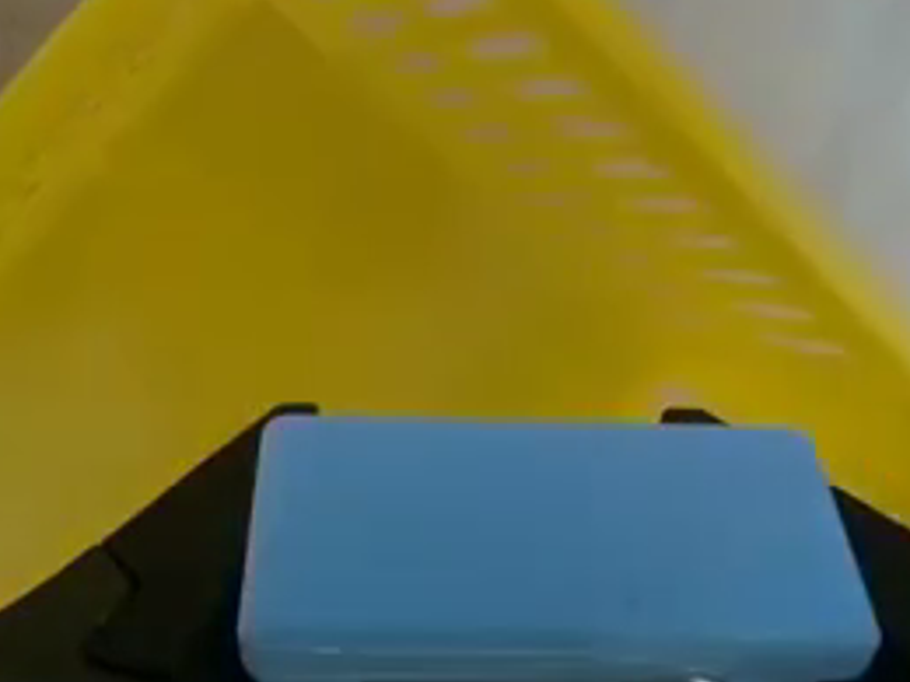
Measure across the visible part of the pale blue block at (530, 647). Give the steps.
Physical size ≈ 3.5 cm
Endpoints: (243, 647), (876, 647)
Size in the image = 876 − 243 = 633 px
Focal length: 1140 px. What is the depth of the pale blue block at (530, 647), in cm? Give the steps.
Distance from the camera = focal length × physical size ÷ size in the image = 1140 × 3.5 ÷ 633 = 6.3 cm
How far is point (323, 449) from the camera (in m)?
0.070
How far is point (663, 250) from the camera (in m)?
0.180
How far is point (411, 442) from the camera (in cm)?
7.0
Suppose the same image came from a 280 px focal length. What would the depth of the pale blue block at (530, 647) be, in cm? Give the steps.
Distance from the camera = focal length × physical size ÷ size in the image = 280 × 3.5 ÷ 633 = 1.5 cm
